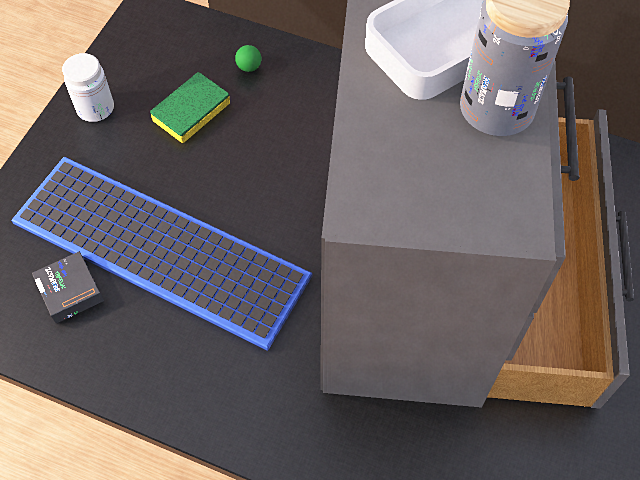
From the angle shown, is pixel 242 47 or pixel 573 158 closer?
pixel 573 158

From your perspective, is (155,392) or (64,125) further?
(64,125)

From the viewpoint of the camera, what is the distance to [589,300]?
114.6cm

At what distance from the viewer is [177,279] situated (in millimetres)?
1208

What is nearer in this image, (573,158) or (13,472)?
(573,158)

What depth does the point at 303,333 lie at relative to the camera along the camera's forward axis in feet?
3.889

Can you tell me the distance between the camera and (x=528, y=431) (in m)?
1.117

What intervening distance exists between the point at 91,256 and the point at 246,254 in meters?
0.223

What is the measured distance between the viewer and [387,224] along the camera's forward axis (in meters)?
0.797

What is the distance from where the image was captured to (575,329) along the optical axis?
1178 mm

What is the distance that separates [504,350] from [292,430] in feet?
1.030

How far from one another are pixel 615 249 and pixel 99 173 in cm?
75.3

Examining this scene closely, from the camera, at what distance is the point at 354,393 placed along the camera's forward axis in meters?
1.133

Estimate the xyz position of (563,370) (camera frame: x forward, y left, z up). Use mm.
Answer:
(1044, -297, -159)

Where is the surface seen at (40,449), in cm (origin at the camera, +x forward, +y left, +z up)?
(191.0, 62.4, -46.8)

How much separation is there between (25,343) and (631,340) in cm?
83.6

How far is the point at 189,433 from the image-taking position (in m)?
1.115
